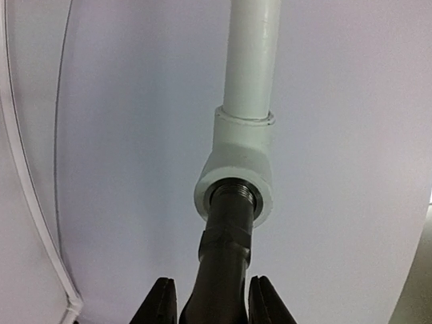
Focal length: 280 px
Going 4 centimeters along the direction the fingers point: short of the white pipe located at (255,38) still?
yes
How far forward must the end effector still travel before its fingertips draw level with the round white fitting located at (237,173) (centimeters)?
Something like 4 centimeters.
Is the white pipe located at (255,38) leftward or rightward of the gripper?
For the white pipe located at (255,38), it's right.
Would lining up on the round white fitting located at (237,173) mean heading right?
yes
